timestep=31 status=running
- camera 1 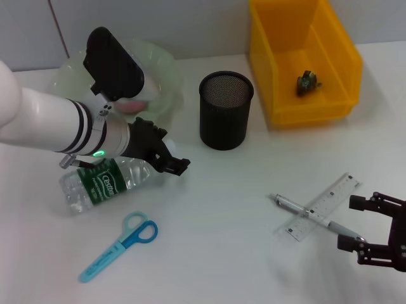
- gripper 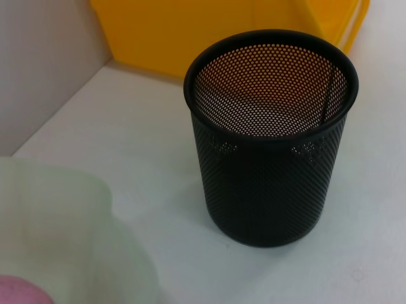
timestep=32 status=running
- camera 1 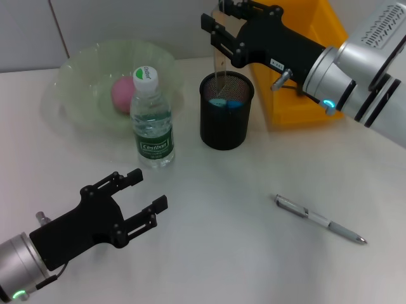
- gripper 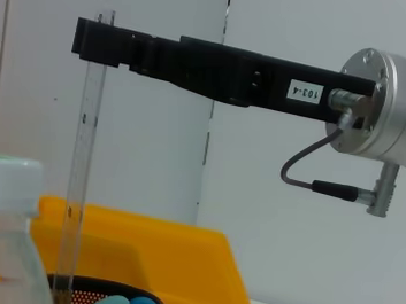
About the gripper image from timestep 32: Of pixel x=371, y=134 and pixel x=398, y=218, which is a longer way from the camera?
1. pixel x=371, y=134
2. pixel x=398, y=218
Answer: 2
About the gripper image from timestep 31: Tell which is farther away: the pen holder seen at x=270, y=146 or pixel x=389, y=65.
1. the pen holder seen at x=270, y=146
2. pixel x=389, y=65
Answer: 2
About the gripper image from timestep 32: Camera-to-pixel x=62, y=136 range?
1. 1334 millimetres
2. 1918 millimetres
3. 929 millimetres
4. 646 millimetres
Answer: 4
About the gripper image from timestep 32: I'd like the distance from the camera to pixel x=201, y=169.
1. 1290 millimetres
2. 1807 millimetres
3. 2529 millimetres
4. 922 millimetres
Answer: 4
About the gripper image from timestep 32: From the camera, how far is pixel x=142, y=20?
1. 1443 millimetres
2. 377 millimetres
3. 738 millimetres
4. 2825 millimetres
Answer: 3
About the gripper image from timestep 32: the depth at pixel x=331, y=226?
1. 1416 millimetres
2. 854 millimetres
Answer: 2
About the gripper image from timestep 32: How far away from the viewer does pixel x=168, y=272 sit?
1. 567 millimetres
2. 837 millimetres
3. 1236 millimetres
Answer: 1
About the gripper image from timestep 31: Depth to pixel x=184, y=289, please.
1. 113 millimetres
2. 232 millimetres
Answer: 2
